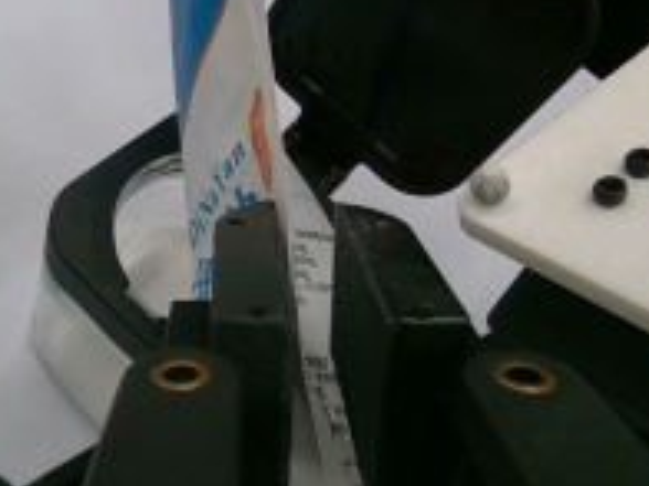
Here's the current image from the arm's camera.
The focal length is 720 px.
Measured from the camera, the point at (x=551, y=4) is 175 millimetres away.
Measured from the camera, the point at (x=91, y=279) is 170 millimetres away.
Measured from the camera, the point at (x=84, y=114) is 290 millimetres away.
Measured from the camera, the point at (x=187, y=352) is 76 millimetres away.
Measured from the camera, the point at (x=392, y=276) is 90 millimetres away.
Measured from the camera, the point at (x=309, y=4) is 202 millimetres away.
